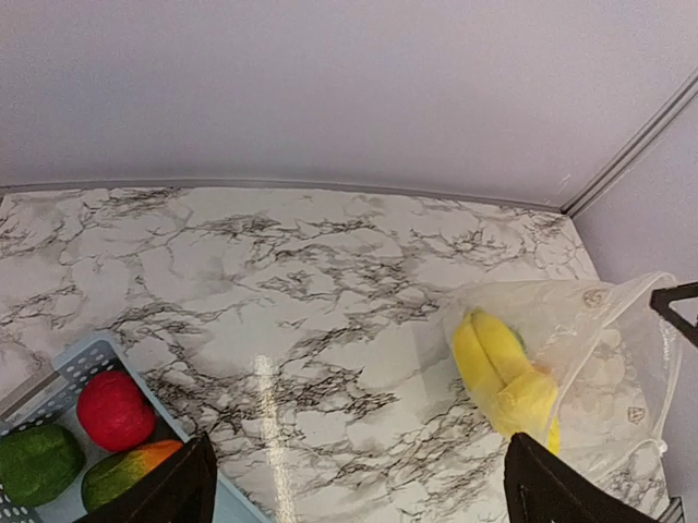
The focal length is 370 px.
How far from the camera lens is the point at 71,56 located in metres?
0.283

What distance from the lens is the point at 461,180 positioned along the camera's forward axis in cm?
64.2

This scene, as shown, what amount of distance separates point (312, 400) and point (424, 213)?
357 millimetres

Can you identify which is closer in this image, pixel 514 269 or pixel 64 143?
pixel 64 143

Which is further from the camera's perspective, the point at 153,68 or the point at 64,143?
the point at 64,143

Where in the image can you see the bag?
(578, 338)

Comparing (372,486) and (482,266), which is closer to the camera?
(372,486)

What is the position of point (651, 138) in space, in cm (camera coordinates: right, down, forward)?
(62.2, -27.3, 56.8)

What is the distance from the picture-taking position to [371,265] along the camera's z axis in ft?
1.671

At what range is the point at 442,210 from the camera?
2.020 ft

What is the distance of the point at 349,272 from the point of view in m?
0.492

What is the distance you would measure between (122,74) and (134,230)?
7.83 inches

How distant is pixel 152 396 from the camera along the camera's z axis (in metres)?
0.264

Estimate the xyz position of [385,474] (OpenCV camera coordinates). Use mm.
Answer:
(33, 231, 368)

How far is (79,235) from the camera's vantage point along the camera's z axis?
15.23 inches

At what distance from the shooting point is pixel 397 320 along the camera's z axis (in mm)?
477

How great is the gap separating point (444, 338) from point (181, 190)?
16.56 inches

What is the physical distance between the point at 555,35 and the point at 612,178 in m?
0.429
